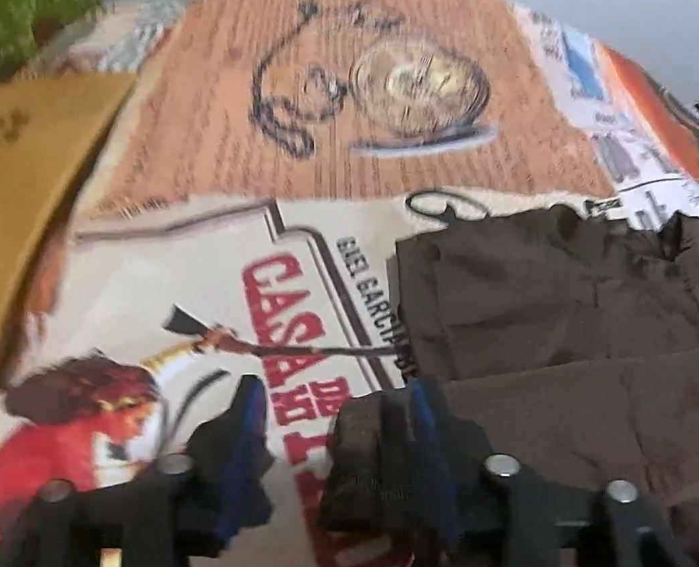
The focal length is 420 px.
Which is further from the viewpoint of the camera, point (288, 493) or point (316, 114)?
point (316, 114)

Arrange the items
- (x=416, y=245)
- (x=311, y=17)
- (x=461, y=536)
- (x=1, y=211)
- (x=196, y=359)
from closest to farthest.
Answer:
(x=461, y=536) → (x=196, y=359) → (x=416, y=245) → (x=1, y=211) → (x=311, y=17)

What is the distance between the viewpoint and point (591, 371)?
0.16m

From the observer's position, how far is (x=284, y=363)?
8.41 inches

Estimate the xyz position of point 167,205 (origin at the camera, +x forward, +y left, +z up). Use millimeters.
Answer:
(280, 133, 58)

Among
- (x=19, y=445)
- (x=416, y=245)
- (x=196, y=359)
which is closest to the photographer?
(x=19, y=445)

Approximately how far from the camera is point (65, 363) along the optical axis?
0.635 feet

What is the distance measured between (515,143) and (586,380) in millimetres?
223

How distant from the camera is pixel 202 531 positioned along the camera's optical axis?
63 millimetres

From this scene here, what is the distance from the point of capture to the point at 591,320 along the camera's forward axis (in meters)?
0.19

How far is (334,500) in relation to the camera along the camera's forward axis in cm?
13.9

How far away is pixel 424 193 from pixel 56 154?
1.227 ft

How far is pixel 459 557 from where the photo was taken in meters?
0.06

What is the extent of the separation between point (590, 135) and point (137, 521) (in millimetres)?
410

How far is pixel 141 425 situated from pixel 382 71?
0.35m

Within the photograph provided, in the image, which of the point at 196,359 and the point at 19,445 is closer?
the point at 19,445

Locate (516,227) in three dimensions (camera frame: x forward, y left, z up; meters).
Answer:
(0.238, -0.102, 0.034)

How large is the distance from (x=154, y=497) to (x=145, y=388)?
13.6cm

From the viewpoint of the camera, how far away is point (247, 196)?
0.29 meters

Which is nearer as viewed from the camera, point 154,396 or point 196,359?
point 154,396

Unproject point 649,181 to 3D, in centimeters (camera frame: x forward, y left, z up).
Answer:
(27.7, -25.5, 8.6)

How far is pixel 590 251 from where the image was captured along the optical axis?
8.76 inches

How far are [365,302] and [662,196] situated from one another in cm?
26.6
